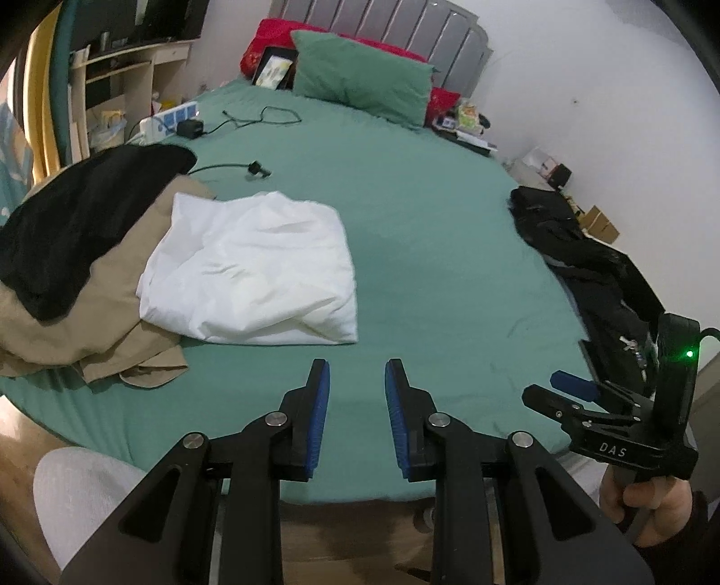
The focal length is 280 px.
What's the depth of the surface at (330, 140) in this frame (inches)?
Roughly 27.0 inches
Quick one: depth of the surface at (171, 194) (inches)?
Roughly 11.2 inches
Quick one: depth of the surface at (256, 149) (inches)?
Roughly 21.5 inches
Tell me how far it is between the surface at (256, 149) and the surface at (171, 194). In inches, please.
Roughly 13.0 inches
